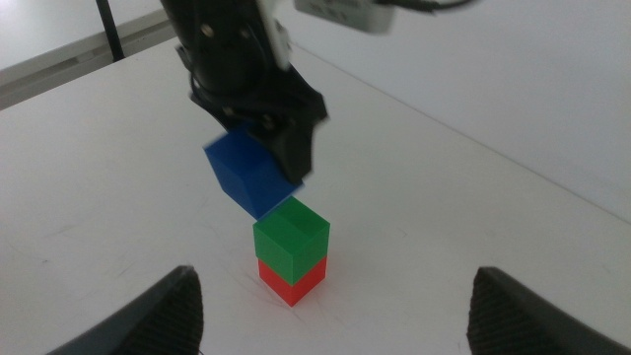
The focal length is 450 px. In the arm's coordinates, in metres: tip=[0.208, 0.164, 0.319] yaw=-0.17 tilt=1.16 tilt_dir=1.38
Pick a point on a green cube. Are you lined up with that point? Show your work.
Green cube: at (292, 230)
Spot straight below the gripper: below the picture
Error right in the picture: about -0.016 m
Error up in the picture: about 0.194 m
Picture right, in the arm's axes = (cos(yaw), sin(yaw)) = (cos(-0.17), sin(-0.17)) = (0.986, -0.169)
Picture up, in the arm's axes = (-sin(yaw), cos(yaw)) = (0.169, 0.986)
Move = error right * picture right + error up * picture up = -0.016 * (0.986, -0.169) + 0.194 * (0.169, 0.986) = (0.017, 0.194) m
Goal = tip + move = (0.208, 0.164) + (0.017, 0.194) = (0.225, 0.358) m
Length of the move = sqrt(0.017^2 + 0.194^2) = 0.195 m
Lined up (within 0.02 m)? 0.195 >= 0.02, so no
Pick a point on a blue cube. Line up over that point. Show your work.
Blue cube: at (252, 181)
Spot straight below the gripper: below the picture
Error right in the picture: about -0.046 m
Error up in the picture: about 0.170 m
Picture right, in the arm's axes = (cos(yaw), sin(yaw)) = (cos(-0.17), sin(-0.17)) = (0.986, -0.169)
Picture up, in the arm's axes = (-sin(yaw), cos(yaw)) = (0.169, 0.986)
Move = error right * picture right + error up * picture up = -0.046 * (0.986, -0.169) + 0.170 * (0.169, 0.986) = (-0.017, 0.175) m
Goal = tip + move = (0.208, 0.164) + (-0.017, 0.175) = (0.191, 0.339) m
Length of the move = sqrt((-0.017)^2 + 0.175^2) = 0.176 m
Lined up before the move (within 0.02 m)? 0.176 >= 0.02, so no
